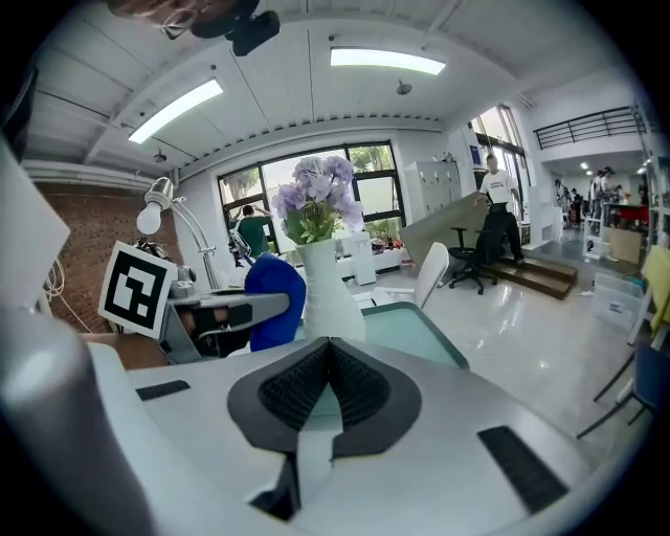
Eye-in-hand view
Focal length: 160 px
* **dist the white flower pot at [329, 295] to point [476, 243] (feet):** 9
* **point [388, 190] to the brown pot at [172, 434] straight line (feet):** Brown pot not found.
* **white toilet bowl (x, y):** Not in this picture.
